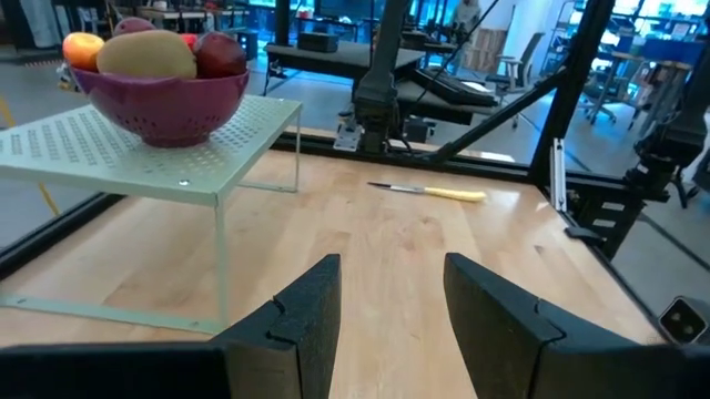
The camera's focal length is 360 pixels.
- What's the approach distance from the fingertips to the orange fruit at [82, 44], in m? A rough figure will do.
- 0.21 metres
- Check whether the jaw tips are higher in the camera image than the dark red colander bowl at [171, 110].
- No
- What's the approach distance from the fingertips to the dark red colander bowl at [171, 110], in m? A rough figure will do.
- 0.20 metres
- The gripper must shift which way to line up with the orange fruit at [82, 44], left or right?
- Left
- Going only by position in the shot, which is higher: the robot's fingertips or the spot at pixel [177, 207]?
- The spot at pixel [177, 207]
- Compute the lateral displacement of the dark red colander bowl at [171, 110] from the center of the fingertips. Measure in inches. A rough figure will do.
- Left: 6 inches
